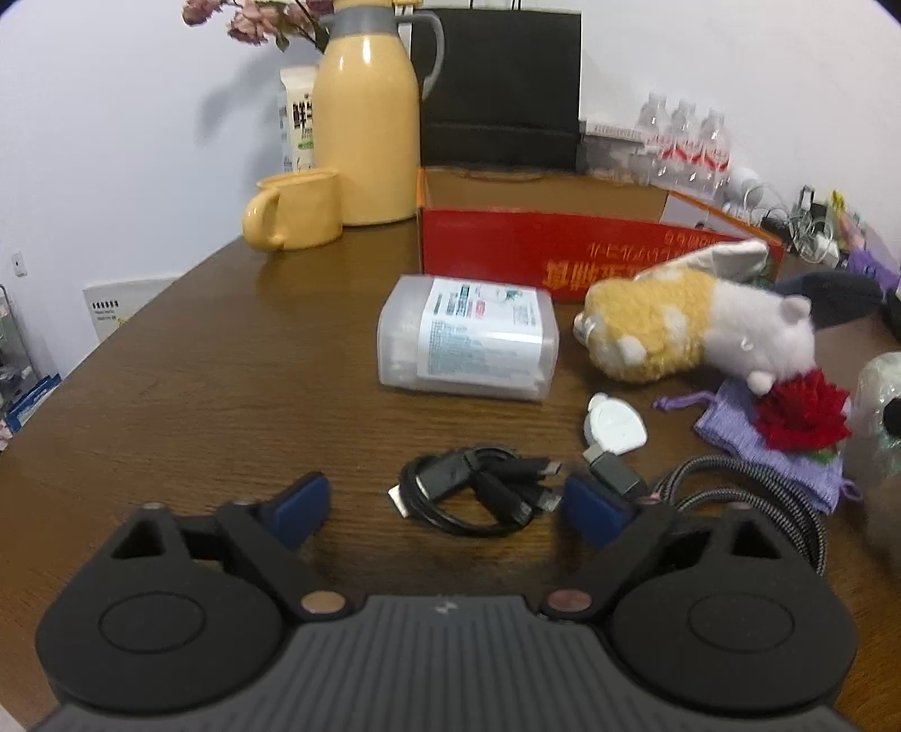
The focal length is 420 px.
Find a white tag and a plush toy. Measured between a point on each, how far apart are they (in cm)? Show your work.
White tag: pixel (480, 331), depth ~ 18.4 cm
Plush toy: pixel (670, 321), depth ~ 18.5 cm
Gap across the image ~ 9.6 cm
Depth gap = 18.5 - 18.4 = 0.1 cm
Distance = sqrt(gap across the image**2 + depth gap**2) = sqrt(9.6**2 + 0.1**2) = 9.6 cm
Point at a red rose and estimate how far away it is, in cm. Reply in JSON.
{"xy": [799, 418], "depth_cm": 14.9}
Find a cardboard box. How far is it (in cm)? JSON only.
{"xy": [558, 232], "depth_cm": 26.8}
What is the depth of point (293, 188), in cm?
38.0
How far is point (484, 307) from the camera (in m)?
0.197
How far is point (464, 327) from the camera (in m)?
0.185
